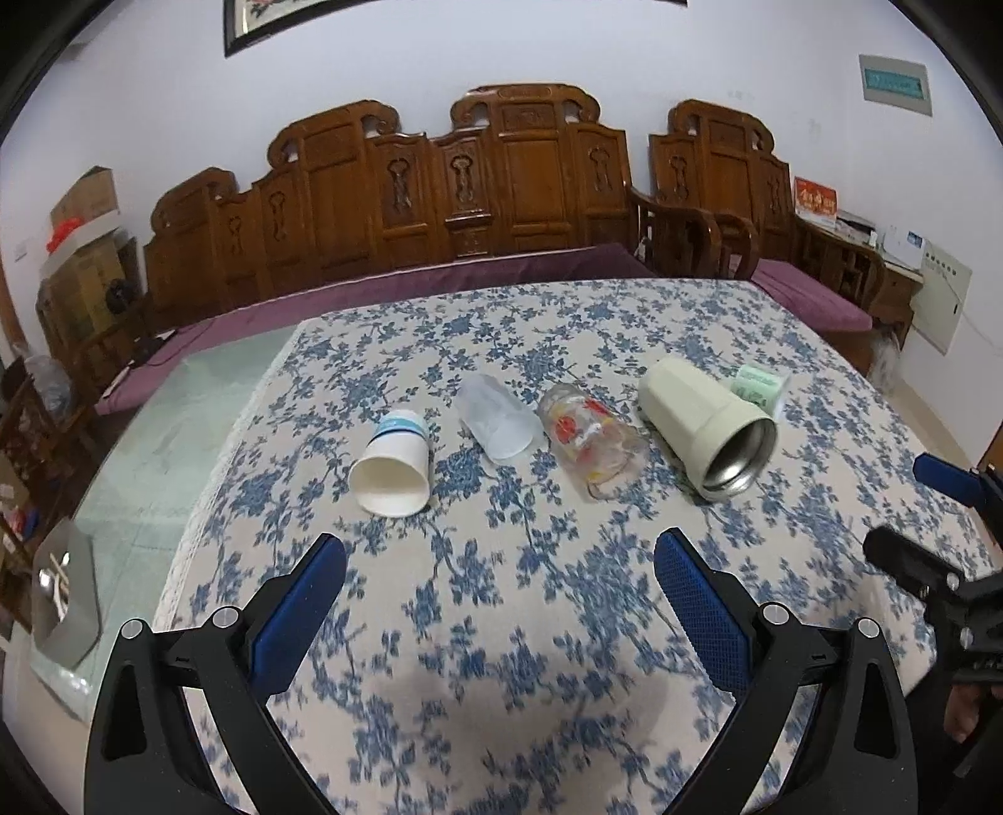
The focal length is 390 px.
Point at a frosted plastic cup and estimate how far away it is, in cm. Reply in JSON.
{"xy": [497, 419], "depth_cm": 35.3}
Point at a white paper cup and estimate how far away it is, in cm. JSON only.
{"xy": [392, 467], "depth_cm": 30.4}
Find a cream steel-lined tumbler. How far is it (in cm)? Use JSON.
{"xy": [709, 428], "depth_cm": 27.6}
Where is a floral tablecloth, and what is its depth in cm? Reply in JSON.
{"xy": [502, 596], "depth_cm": 26.6}
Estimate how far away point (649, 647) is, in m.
0.223
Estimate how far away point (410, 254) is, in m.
1.236
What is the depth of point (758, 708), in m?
0.042
